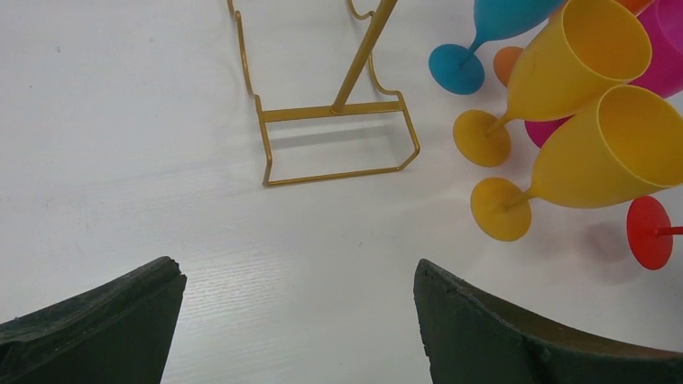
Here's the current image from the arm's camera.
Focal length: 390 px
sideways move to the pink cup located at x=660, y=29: right by 29 cm
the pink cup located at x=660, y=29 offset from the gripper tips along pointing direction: 25 cm
